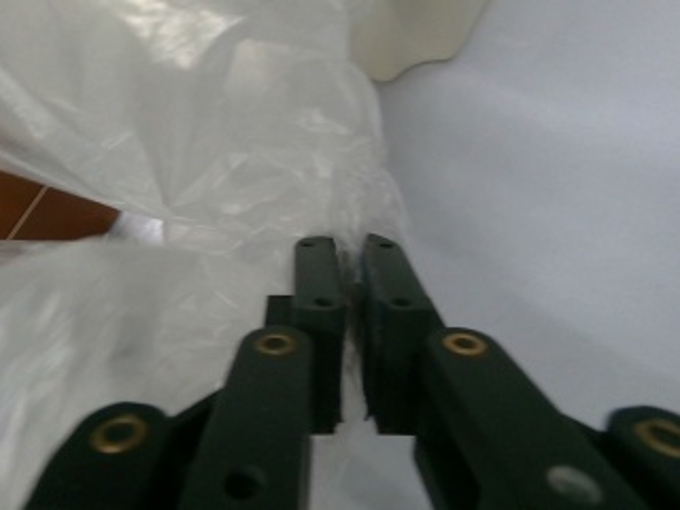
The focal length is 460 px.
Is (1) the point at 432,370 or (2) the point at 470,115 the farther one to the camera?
(2) the point at 470,115

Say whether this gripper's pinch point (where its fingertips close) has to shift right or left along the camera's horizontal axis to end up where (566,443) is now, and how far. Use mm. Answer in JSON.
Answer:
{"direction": "right", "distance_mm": 26}

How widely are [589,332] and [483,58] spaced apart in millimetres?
92

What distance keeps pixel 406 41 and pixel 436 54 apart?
11 millimetres

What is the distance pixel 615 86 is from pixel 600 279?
0.061 meters

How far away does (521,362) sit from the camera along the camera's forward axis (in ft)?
0.415

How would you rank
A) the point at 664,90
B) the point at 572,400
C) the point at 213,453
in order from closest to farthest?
the point at 213,453 → the point at 572,400 → the point at 664,90

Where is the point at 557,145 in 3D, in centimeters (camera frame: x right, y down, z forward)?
(6.4, -3.3, 14.2)

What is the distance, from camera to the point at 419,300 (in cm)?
8.0

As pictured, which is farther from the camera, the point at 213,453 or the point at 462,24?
the point at 462,24

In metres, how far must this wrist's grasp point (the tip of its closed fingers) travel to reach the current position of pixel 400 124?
0.067

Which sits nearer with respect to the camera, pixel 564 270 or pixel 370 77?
pixel 564 270

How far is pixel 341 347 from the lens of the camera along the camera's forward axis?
0.079 meters

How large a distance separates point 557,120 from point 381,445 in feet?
0.355

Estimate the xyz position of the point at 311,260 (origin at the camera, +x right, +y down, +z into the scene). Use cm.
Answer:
(-0.6, 0.1, 9.4)

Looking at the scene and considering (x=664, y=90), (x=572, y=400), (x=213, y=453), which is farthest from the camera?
(x=664, y=90)

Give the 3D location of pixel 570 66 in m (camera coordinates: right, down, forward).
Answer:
(0.072, -0.059, 0.149)

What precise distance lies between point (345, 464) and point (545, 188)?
9.5 cm

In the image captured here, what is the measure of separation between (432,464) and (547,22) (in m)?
0.147

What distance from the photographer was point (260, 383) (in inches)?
2.47

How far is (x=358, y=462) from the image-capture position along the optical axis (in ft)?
0.376

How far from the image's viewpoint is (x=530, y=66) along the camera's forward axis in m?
0.152

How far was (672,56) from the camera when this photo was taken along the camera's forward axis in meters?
0.145

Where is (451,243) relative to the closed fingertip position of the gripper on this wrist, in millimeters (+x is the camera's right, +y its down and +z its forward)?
(33, -10, 26)

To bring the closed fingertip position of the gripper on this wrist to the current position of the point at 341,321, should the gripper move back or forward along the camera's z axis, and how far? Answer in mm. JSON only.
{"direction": "back", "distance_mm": 34}

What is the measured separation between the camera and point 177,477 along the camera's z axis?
56 mm

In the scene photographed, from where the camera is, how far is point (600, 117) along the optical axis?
0.143 meters
